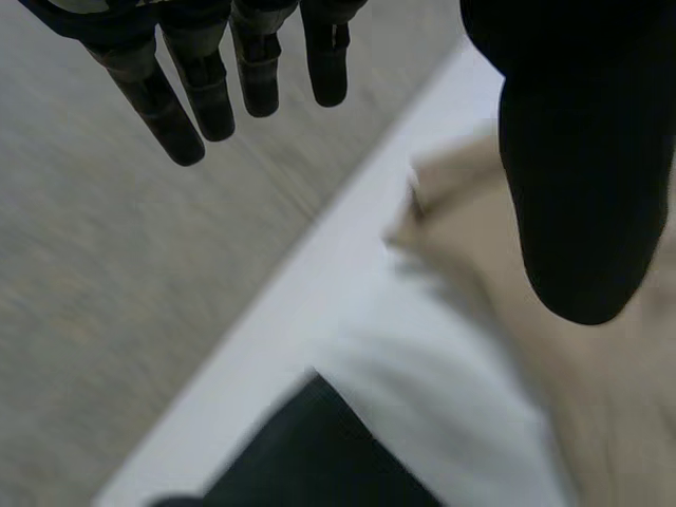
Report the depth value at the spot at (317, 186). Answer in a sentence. The distance from the camera to the spot at (317, 186) is 0.63 m.
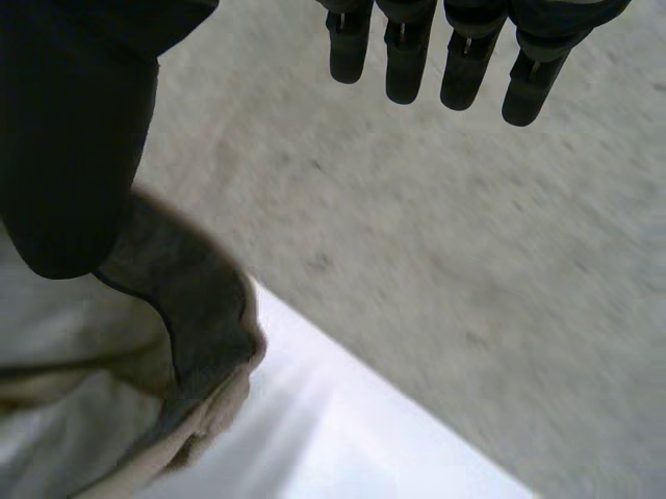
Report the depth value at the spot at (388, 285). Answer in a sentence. The distance from the camera to the spot at (388, 285) is 0.51 m.
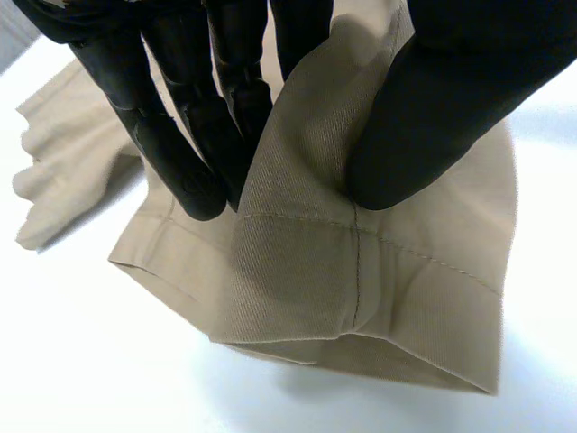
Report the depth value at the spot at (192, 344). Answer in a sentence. The distance from the camera to the spot at (192, 344) is 0.20 m.
